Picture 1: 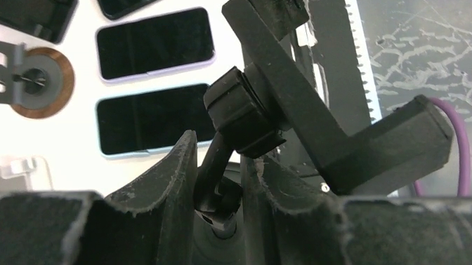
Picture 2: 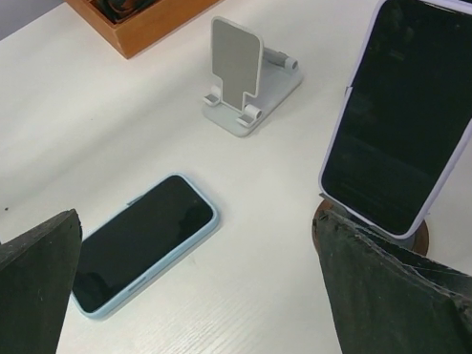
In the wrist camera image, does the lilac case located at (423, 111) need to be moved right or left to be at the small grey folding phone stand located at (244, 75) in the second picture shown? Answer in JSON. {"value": "left"}
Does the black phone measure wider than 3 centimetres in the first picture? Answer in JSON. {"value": true}
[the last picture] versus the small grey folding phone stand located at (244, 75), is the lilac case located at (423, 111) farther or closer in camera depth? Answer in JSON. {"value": "closer"}
